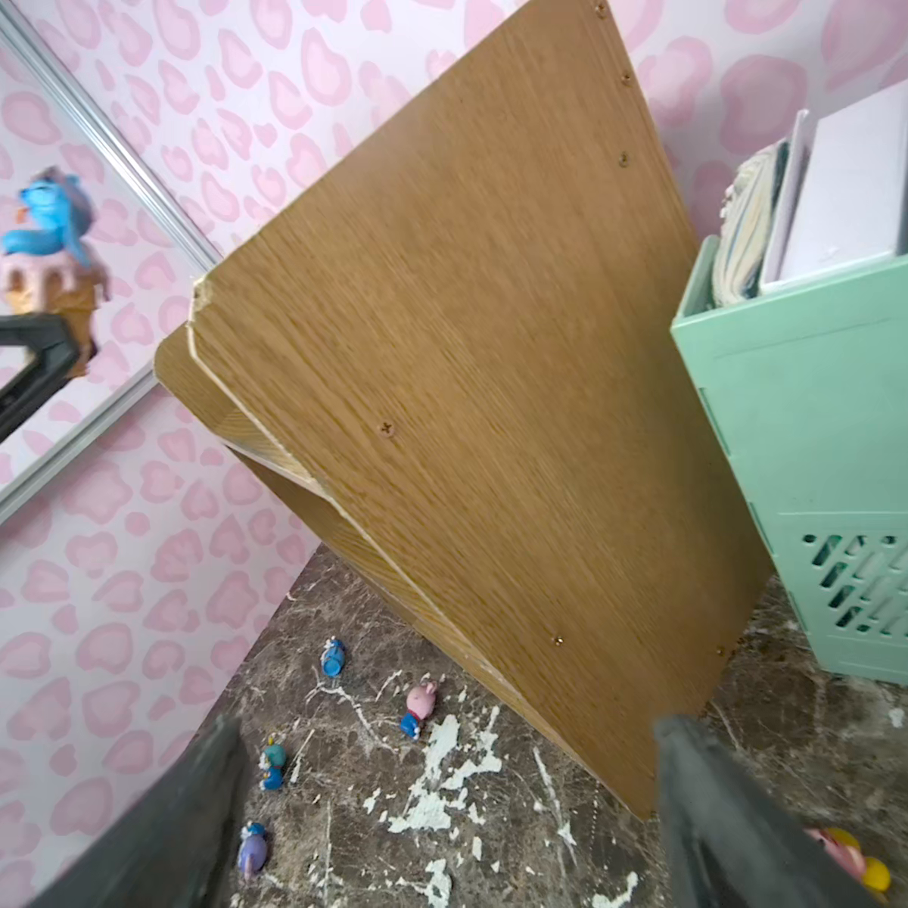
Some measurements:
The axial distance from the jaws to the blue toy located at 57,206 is six inches.
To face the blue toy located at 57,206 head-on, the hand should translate six inches left and three inches up.
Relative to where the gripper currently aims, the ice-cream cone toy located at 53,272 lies six inches left and two inches up.
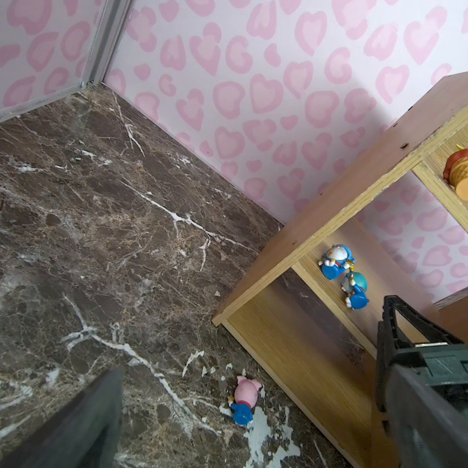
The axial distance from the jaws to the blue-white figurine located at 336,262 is eight inches.
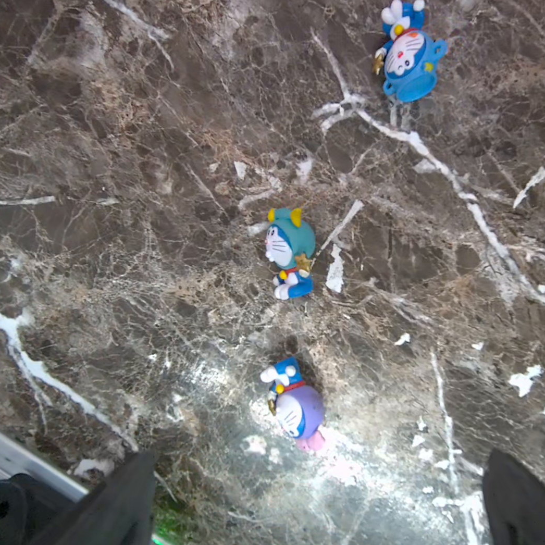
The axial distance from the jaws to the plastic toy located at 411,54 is six inches.
